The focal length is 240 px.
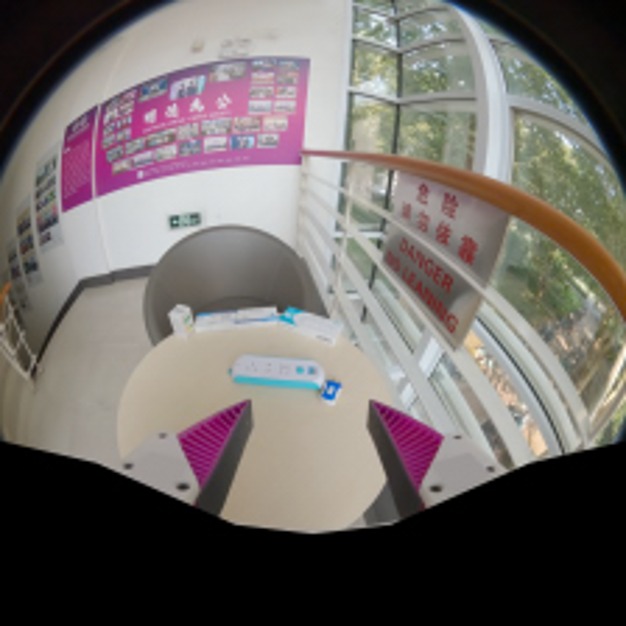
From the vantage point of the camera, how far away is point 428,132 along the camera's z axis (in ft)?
5.740

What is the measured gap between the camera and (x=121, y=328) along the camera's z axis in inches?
62.81

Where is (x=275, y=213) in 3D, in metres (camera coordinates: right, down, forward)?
(-0.362, -0.935, 2.179)

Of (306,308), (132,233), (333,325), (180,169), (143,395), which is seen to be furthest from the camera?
(132,233)

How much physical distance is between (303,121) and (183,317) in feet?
6.709

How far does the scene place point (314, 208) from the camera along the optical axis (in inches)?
87.87

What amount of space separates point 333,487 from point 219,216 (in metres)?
2.313

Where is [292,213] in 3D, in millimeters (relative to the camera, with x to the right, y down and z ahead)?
(-204, -941, 2208)

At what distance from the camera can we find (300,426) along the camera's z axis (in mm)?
421

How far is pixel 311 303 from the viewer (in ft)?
3.670

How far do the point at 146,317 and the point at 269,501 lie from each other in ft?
3.067

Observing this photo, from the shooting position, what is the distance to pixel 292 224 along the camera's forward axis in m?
2.277

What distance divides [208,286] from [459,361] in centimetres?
111.9

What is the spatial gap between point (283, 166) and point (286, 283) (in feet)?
4.544

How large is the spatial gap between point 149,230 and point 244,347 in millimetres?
2224

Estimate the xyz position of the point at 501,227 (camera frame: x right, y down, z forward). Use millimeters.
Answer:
(321, -144, 303)

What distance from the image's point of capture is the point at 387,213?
703mm

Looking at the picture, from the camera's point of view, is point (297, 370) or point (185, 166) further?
point (185, 166)

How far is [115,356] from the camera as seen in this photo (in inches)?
54.00

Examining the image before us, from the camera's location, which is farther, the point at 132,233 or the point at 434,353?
the point at 132,233

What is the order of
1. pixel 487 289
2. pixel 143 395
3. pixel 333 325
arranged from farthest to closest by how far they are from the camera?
pixel 333 325 → pixel 143 395 → pixel 487 289

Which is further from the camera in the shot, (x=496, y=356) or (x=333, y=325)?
(x=496, y=356)

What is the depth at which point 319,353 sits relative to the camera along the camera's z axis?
57.1 cm
